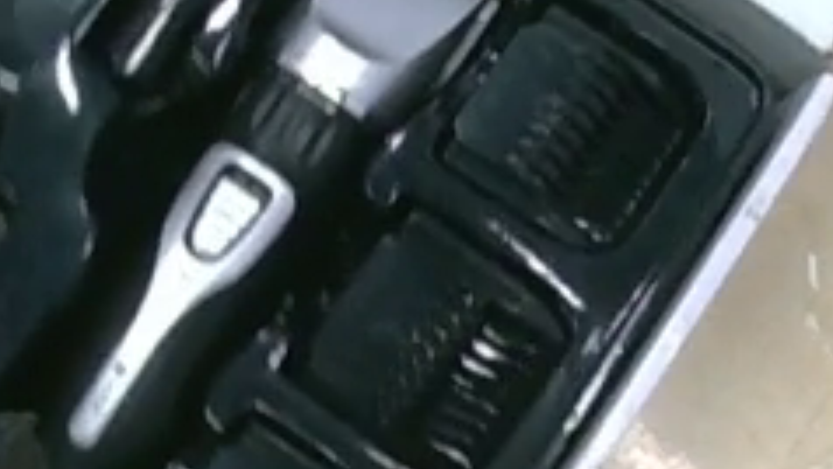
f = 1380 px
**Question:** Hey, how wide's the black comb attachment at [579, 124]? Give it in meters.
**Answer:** Approx. 0.048 m.

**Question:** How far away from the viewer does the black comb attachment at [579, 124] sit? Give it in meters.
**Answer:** Approx. 0.323 m.

